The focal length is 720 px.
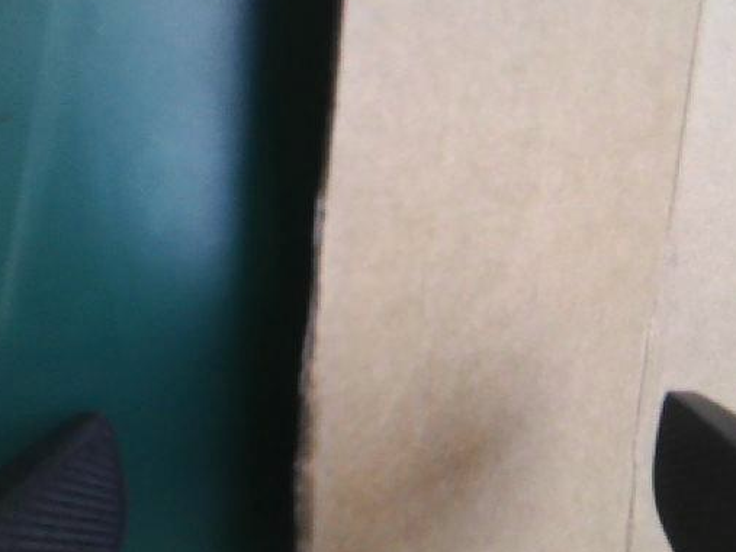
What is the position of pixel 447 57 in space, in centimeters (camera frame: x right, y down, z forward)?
(1.3, -3.7, 12.0)

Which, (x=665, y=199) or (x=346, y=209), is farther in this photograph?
(x=665, y=199)

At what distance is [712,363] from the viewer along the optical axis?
0.19 m

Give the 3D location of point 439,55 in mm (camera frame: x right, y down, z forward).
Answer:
(12, -36, 118)

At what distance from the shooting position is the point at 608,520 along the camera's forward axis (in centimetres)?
17.8

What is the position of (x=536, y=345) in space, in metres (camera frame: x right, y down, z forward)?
(0.035, 0.014, 0.147)

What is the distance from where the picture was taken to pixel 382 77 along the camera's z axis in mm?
111

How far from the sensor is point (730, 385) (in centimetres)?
19.0

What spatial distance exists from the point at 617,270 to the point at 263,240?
0.265 feet

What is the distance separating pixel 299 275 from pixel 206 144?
30mm

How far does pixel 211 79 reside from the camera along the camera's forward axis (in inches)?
4.95

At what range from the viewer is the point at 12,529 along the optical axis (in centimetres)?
8.9

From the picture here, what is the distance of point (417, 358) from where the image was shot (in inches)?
4.94

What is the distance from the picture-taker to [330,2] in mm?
132

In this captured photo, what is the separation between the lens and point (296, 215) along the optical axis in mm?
137

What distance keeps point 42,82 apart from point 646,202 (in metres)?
0.13

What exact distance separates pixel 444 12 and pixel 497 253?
0.04m

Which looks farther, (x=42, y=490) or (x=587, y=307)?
(x=587, y=307)

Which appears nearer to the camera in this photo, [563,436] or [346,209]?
[346,209]

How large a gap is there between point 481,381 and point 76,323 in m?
0.07
